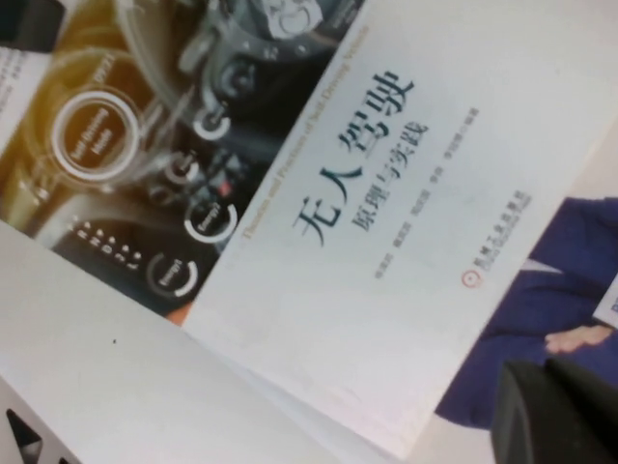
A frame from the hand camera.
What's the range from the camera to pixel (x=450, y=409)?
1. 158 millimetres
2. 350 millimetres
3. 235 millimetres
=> 3.
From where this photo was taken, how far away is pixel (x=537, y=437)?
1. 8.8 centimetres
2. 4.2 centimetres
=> 1.
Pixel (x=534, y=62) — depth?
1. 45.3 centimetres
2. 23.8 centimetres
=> 2.
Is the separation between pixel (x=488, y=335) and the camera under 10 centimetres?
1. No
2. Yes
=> 1.
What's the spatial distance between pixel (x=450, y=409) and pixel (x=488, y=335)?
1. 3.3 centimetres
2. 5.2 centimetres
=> 1.
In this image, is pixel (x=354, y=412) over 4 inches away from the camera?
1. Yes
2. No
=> 1.
